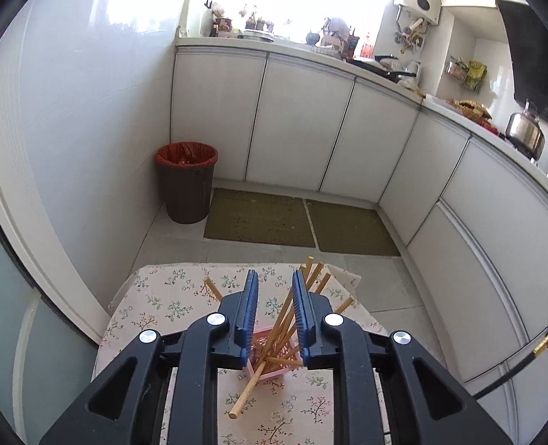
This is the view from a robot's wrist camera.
3D dist the spot at (382,354) to the spot at (315,159):
1.082 meters
nearest pick (the spot at (362,208), the spot at (206,135)):
The spot at (206,135)
depth reading for the spot at (203,324):
0.074 meters
the spot at (382,354) depth (from camera):
0.063 meters
Euclidean distance the spot at (362,208) to the spot at (245,249):
0.807 meters
est. distance the spot at (219,346) to the spot at (206,135):
1.034 meters
lens-to-spot at (315,159) distance:
1.069 meters
the spot at (219,346) depth:
0.068 meters
